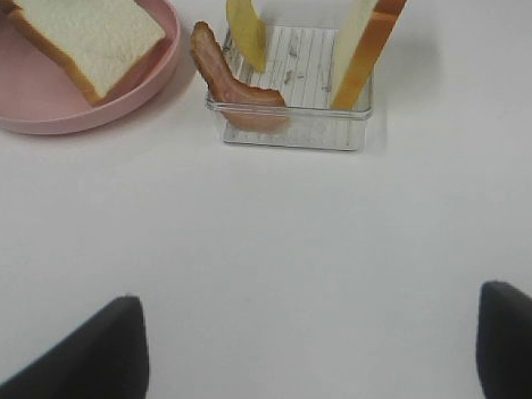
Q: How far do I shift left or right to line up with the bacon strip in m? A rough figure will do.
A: Left 0.05 m
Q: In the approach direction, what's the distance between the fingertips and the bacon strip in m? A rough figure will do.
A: 0.35 m
